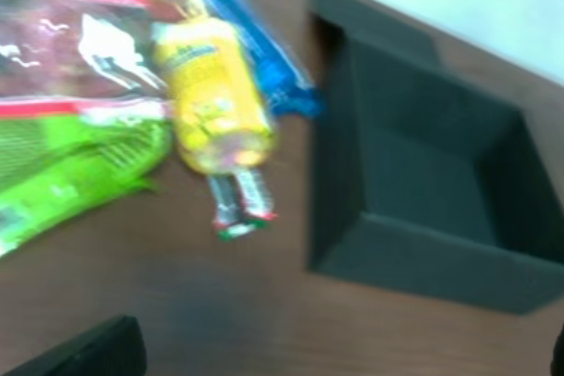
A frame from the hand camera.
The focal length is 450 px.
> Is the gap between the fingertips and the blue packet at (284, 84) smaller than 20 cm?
Nope
